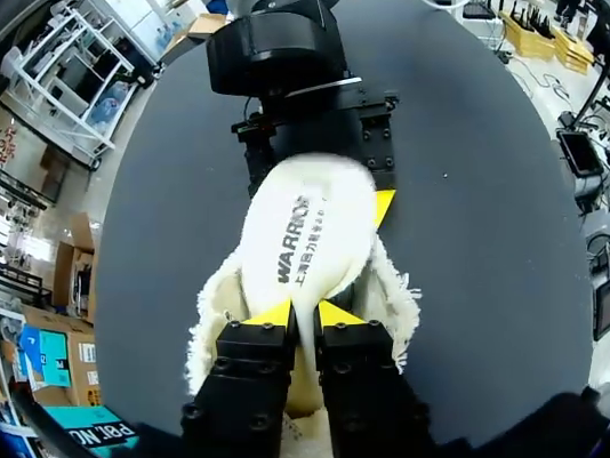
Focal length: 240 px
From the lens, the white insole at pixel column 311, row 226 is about 11cm away.
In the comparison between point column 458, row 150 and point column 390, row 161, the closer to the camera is point column 390, row 161.
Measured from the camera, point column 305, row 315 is 10cm away.
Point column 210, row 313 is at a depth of 9cm.
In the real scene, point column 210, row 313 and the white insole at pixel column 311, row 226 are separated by 6cm, point to point.
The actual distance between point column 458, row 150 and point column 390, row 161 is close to 10cm.
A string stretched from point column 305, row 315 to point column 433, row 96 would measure 25cm.
